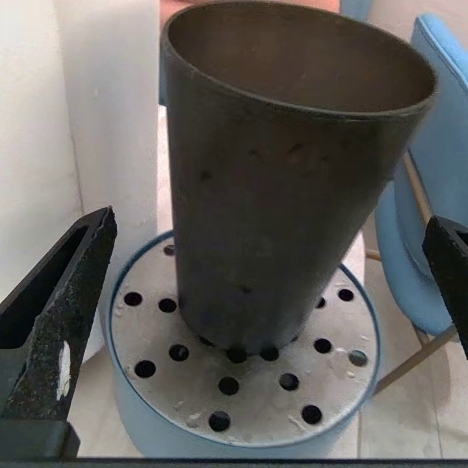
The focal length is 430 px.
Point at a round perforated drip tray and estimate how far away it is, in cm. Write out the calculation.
Position in the image: (267, 398)
Edge pixels: (109, 324), (375, 373)
Span in the image = sqrt((375 - 109)^2 + (373 - 324)^2) = 270 px
Physical span: about 10.9 cm
Depth = focal length * physical span / span in the image = 430 * 10.9 / 270 = 17.4 cm
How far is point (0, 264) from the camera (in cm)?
13.6
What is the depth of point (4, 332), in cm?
8.4
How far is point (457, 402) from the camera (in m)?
1.053
